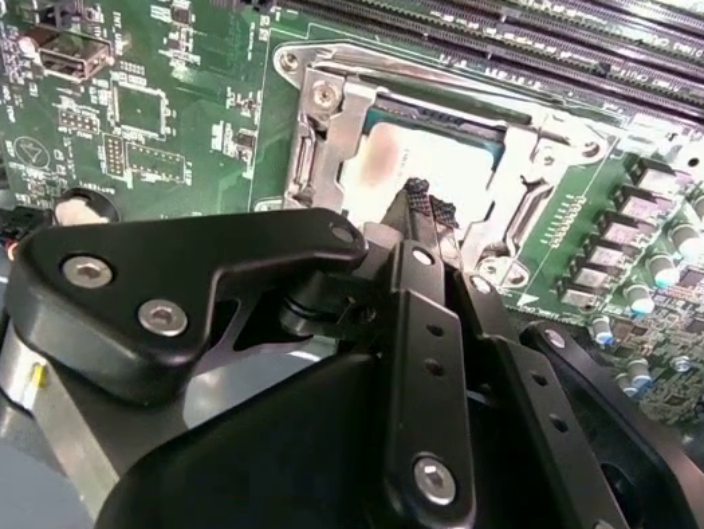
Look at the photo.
How far does the camera sit from the point at (14, 395)?
Approx. 7.9 cm
Which is nearest the camera out of the point at (411, 6) and the point at (6, 424)?
The point at (6, 424)
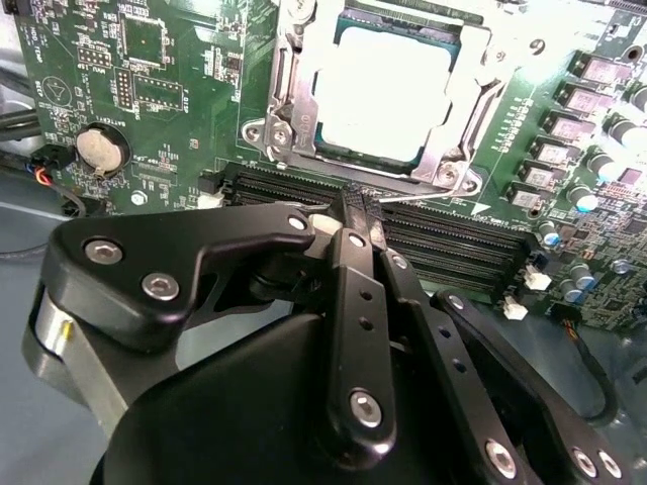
How far does the camera sit from the point at (269, 96)?
Approx. 15.3 cm
Which is nearest the camera out of the point at (104, 100) and the point at (587, 16)?
The point at (587, 16)
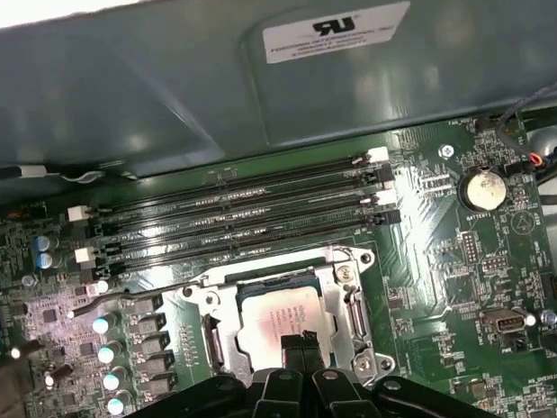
How far does the camera sit from the point at (86, 326)?
Approx. 18.7 cm
Which is nearest the camera out of the point at (460, 337) and the point at (344, 396)?
The point at (344, 396)
